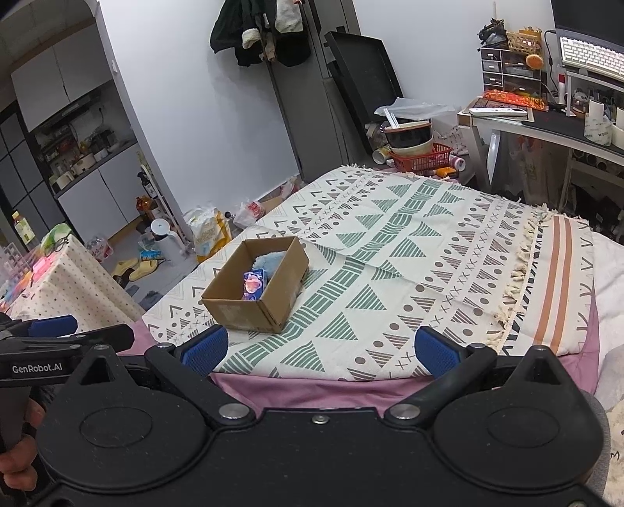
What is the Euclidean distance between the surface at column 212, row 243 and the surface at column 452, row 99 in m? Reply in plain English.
Measured in 3D, the distance from the surface at column 212, row 243 to the surface at column 452, row 99 is 1.44m.
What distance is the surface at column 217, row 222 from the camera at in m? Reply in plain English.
Seen from the camera, the surface at column 217, row 222 lies at a depth of 1.56m.
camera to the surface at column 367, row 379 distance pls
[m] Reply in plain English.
The distance from the camera to the surface at column 367, row 379 comes out to 0.42m.
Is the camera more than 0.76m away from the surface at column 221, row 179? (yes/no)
Yes.
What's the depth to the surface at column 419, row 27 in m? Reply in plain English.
The z-distance from the camera to the surface at column 419, row 27 is 0.88m.
